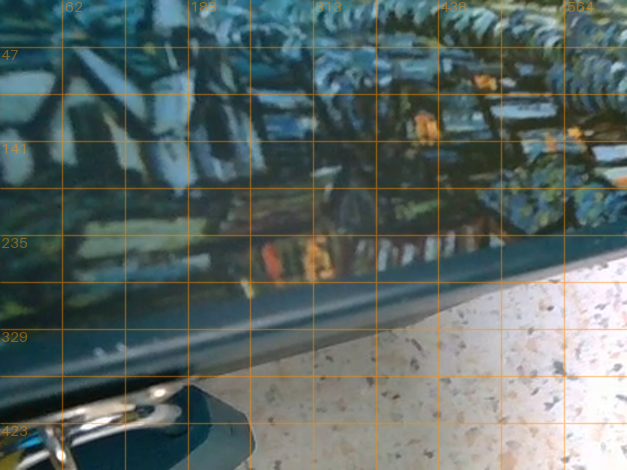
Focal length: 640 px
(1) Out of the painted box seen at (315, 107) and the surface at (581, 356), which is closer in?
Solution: the painted box seen at (315, 107)
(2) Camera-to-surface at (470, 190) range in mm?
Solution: 55 mm
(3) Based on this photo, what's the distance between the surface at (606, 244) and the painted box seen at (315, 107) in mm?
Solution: 31 mm
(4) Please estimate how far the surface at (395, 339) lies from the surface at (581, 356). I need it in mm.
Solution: 52 mm
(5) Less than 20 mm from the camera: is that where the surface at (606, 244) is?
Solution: no
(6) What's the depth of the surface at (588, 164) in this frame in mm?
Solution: 61 mm
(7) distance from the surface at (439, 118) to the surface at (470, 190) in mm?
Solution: 7 mm
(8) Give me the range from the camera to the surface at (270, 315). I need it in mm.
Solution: 46 mm
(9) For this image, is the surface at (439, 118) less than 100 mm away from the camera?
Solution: yes
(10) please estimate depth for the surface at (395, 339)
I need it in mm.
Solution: 133 mm
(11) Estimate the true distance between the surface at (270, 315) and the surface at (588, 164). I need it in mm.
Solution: 36 mm
